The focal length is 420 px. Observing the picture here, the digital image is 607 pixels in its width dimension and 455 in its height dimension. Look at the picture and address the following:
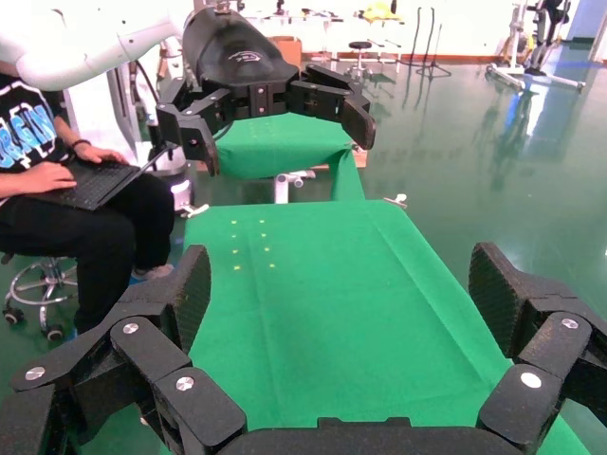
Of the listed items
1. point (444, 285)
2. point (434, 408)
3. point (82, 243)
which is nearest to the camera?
point (434, 408)

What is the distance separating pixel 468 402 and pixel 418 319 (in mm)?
187

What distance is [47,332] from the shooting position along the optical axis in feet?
4.907

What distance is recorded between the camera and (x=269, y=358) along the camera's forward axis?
716 millimetres

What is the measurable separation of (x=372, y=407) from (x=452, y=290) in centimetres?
34.3

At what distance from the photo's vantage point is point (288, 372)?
0.693m

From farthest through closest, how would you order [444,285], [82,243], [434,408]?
[82,243], [444,285], [434,408]

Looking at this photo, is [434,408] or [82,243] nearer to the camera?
[434,408]

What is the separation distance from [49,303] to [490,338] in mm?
1489

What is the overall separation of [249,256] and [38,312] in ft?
3.814

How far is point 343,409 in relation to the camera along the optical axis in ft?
2.077

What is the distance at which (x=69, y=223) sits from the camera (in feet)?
3.924

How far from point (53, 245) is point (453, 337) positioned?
1109 millimetres

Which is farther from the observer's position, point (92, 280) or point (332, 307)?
point (92, 280)

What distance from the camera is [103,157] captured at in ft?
4.789

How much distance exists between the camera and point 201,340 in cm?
74.7

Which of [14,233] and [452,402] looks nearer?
[452,402]

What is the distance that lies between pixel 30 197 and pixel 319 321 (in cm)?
93.8

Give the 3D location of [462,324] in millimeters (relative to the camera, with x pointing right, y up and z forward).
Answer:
(306, -187, 783)

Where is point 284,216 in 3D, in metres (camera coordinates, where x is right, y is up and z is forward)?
(-0.052, 0.029, 1.122)

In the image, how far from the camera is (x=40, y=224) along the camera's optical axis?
1177 millimetres

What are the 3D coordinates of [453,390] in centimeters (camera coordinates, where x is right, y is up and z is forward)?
(24.4, -26.3, 65.7)

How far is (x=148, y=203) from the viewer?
4.825 ft
